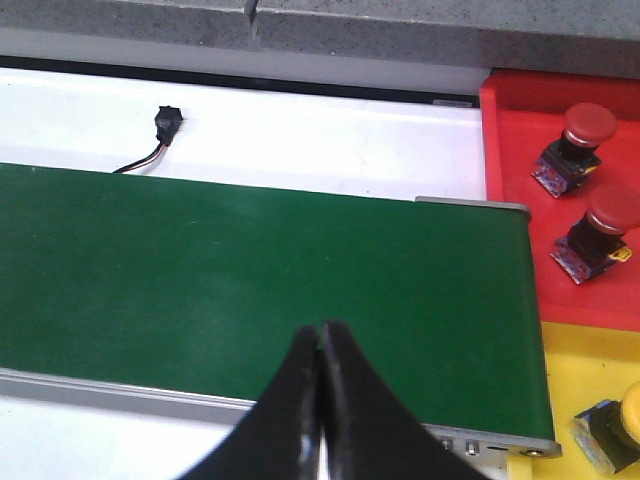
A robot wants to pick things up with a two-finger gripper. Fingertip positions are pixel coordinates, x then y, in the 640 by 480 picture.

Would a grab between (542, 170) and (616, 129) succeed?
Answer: Yes

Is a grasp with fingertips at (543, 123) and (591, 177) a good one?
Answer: Yes

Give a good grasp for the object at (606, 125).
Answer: [[539, 131], [614, 163]]

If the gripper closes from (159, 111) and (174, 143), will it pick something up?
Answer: No

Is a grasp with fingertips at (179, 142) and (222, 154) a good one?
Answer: No

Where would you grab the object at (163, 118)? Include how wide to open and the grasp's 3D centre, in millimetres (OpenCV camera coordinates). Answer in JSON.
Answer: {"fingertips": [[148, 124], [188, 129]], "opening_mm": 40, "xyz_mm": [-143, -98, 478]}

